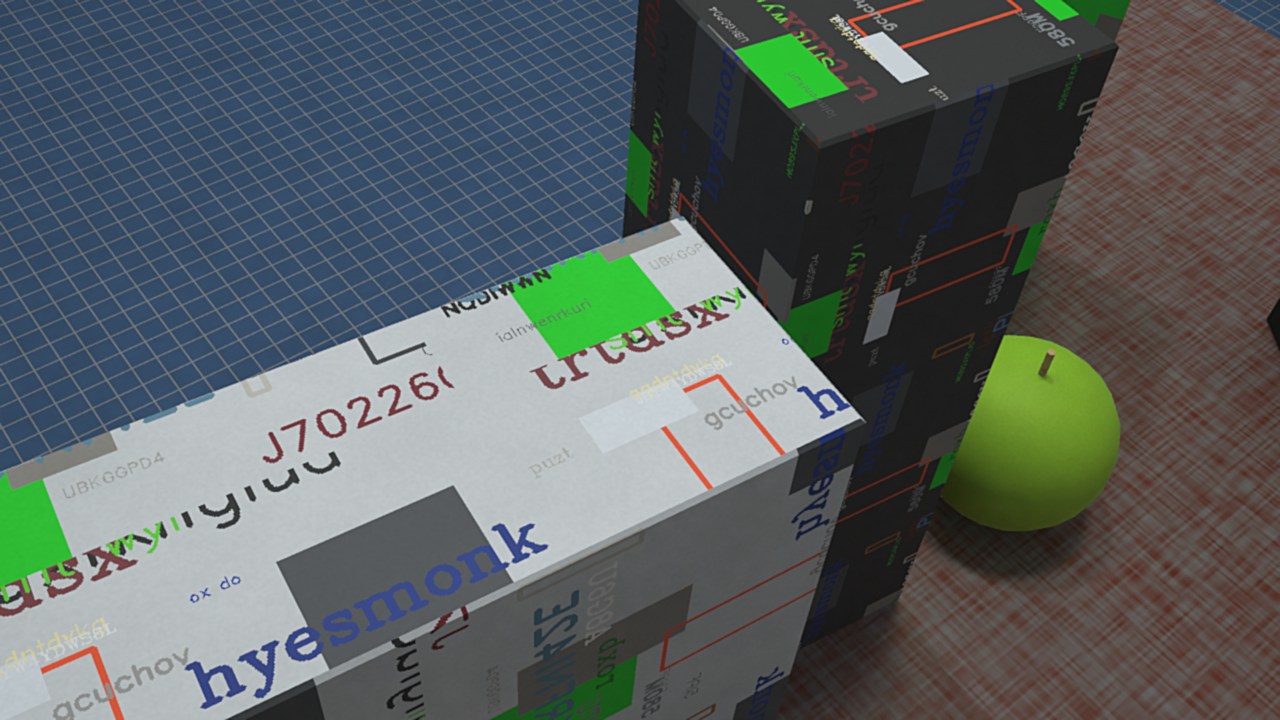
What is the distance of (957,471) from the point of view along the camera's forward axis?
0.41 metres

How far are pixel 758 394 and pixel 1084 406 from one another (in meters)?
0.23

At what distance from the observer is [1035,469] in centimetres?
40.2

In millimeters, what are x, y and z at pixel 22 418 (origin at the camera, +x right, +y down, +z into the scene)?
(-595, 56, 1265)

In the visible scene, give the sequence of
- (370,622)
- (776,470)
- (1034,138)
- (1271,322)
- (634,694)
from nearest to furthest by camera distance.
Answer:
(370,622), (776,470), (634,694), (1034,138), (1271,322)

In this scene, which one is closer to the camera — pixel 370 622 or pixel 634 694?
pixel 370 622

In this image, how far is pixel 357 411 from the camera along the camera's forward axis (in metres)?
0.20

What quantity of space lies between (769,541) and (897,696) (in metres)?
0.20

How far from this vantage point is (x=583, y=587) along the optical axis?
0.19m

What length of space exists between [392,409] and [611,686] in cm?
6.2

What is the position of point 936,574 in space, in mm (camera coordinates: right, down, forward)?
(97, 70, 429)

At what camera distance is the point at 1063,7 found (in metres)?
0.27

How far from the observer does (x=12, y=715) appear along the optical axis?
165 mm

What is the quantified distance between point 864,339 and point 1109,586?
19.0 cm

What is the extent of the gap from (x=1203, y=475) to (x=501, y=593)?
0.36m

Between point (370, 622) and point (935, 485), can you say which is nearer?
point (370, 622)

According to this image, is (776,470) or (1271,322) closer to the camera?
(776,470)

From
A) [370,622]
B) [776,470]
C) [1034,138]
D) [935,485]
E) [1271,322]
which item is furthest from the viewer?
[1271,322]

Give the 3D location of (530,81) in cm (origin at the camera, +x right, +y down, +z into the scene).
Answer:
(-13.9, -35.2, 166.0)

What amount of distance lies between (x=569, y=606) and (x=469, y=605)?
0.02 meters

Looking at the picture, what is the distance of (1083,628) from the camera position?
16.51 inches

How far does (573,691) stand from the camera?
21.6cm

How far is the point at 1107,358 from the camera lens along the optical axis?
49.8cm
